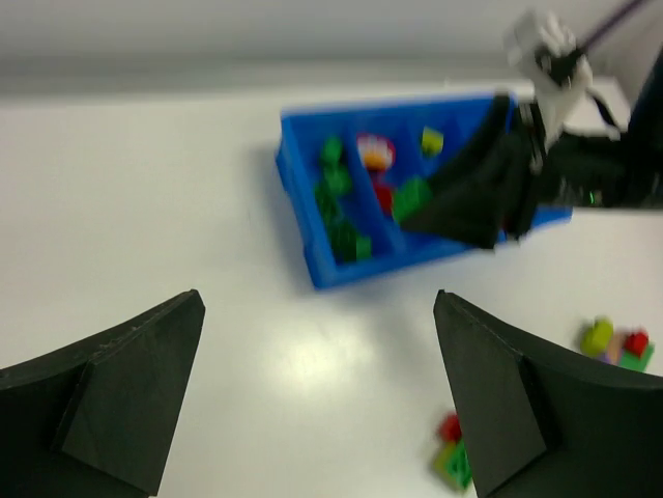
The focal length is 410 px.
<question>Give your best guess for how wide the green brick near x=415, y=192 is.</question>
<answer>~3.8cm</answer>
<question>When you look at this picture and think about how far things are from the camera, which would you say is nearer, the blue tray or the green brick near x=415, y=192?</question>
<answer>The green brick</answer>
